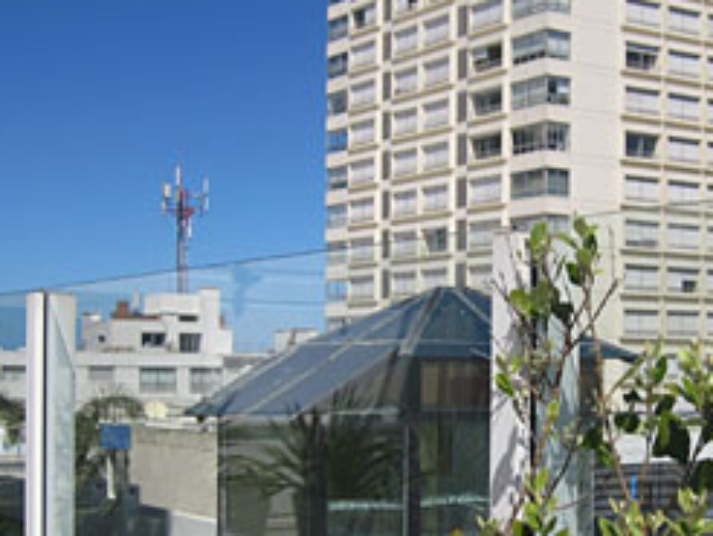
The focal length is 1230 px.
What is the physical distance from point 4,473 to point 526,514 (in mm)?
2525

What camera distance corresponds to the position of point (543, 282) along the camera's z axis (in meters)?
2.38

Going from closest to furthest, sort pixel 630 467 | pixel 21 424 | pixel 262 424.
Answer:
pixel 630 467
pixel 262 424
pixel 21 424

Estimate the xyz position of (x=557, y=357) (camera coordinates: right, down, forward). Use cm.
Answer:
(40, 18, 240)

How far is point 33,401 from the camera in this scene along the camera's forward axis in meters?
3.73

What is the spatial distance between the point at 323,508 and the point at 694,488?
3.20ft

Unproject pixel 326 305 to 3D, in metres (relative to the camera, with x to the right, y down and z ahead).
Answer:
(-0.07, 0.09, 2.81)

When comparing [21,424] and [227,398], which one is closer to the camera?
[227,398]

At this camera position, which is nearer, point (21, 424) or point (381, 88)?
point (21, 424)

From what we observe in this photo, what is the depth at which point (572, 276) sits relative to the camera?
88.7 inches

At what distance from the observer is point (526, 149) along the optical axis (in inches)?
1557

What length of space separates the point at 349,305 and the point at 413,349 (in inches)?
8.3

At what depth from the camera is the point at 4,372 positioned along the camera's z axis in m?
3.94

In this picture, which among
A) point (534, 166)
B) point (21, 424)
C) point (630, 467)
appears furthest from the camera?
point (534, 166)

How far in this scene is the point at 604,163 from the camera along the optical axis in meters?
39.2

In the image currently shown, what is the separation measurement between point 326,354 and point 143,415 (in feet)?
2.62

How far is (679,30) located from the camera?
1630 inches

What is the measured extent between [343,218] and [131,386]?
142 ft

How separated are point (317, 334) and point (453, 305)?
33cm

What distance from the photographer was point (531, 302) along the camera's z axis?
2.31m

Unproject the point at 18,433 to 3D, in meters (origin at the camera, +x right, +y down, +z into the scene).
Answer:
(-1.01, 0.50, 3.82)

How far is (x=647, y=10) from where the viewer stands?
134 feet
